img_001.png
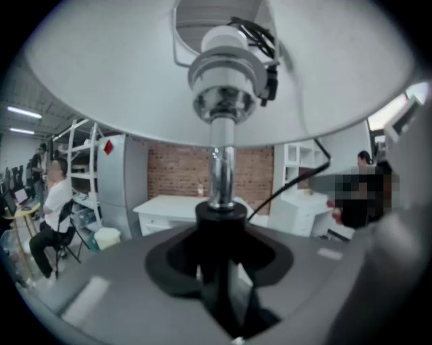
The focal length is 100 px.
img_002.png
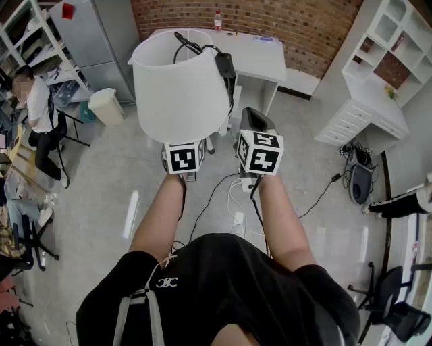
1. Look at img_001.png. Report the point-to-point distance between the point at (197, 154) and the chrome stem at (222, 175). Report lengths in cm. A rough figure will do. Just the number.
148
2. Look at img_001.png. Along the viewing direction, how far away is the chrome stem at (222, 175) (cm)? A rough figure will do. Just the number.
7
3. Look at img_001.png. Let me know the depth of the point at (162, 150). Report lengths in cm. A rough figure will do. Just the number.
146
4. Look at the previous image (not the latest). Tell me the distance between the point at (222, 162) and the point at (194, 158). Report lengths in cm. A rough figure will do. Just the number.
148
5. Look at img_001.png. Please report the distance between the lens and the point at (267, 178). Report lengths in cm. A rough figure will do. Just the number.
158
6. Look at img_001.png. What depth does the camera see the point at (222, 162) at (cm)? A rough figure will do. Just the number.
7
